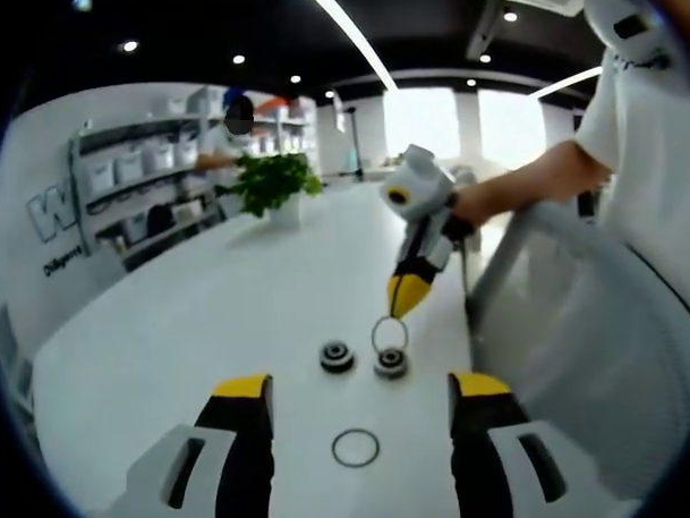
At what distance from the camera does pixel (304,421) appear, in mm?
212
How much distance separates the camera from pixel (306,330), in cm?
35.5
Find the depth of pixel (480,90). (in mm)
3703
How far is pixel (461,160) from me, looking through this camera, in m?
4.554
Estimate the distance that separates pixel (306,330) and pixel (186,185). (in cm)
297.0
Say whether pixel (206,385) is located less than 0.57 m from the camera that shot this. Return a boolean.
True
